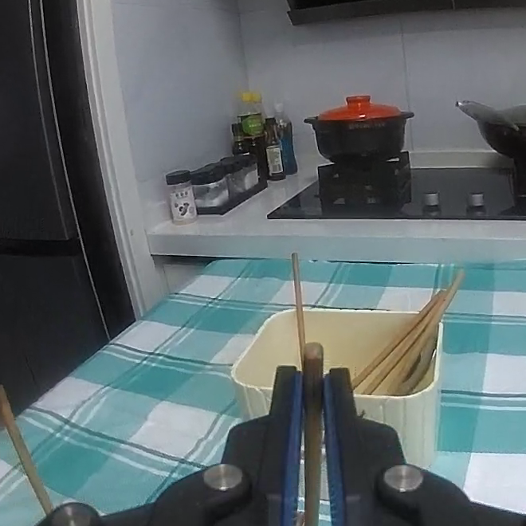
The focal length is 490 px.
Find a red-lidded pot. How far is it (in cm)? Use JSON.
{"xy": [364, 131], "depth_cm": 101.2}
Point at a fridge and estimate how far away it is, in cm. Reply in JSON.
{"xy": [5, 218], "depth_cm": 111.5}
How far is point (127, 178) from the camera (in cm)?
93.8
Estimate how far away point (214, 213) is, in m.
1.08
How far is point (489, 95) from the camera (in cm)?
119.1
